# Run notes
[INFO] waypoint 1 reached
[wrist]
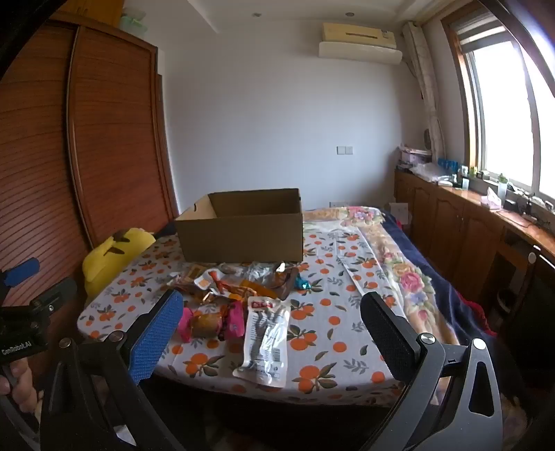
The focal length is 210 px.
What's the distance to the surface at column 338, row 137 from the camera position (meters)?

1.970

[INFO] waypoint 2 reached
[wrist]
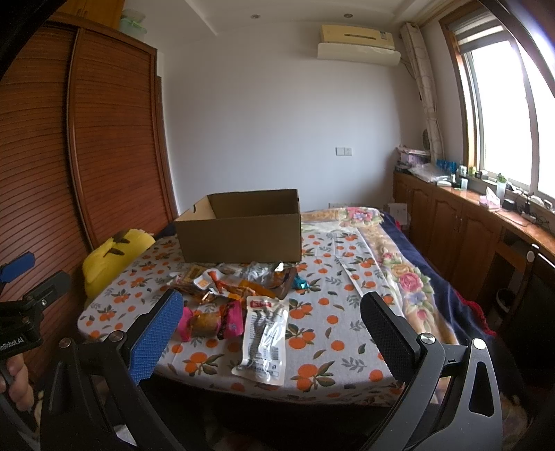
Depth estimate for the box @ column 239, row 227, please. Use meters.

0.472

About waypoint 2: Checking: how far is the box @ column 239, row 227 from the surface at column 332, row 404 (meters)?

0.394

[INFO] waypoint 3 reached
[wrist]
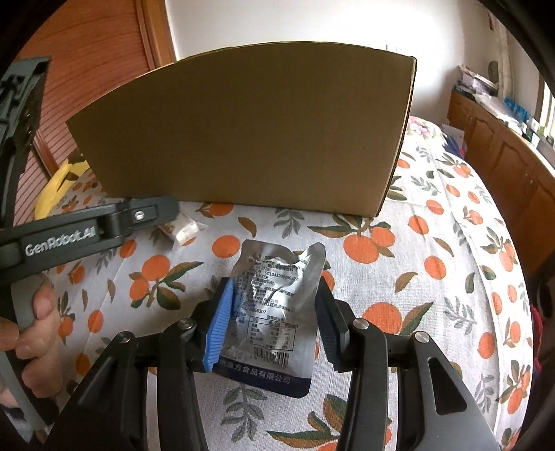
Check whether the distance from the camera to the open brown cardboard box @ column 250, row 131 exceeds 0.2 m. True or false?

false

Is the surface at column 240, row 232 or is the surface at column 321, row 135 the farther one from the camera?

surface at column 240, row 232

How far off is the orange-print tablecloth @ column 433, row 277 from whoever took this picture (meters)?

0.117

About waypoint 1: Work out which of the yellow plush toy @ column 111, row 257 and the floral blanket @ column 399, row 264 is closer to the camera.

yellow plush toy

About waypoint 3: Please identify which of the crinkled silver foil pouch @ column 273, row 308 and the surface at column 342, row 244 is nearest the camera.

crinkled silver foil pouch @ column 273, row 308

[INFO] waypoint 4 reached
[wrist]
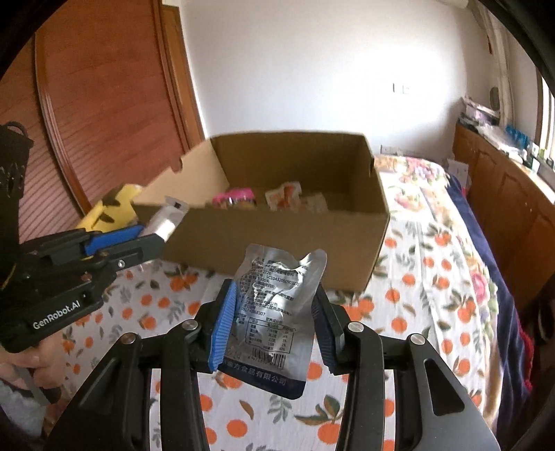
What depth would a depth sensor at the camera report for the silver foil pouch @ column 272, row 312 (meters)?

0.102

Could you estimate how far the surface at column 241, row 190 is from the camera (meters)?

0.392

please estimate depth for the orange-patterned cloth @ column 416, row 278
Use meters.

0.236

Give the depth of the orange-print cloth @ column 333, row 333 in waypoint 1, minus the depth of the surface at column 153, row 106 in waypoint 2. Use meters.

-0.783

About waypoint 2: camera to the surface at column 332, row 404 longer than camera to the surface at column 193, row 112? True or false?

false

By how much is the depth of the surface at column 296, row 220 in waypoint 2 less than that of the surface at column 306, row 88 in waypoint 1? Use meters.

1.339

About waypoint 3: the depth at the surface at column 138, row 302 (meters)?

0.127

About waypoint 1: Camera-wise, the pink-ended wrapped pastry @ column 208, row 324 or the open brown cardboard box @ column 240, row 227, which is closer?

pink-ended wrapped pastry

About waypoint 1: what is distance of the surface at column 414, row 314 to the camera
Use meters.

0.575

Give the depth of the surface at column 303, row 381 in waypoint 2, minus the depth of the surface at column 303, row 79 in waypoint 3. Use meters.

0.140

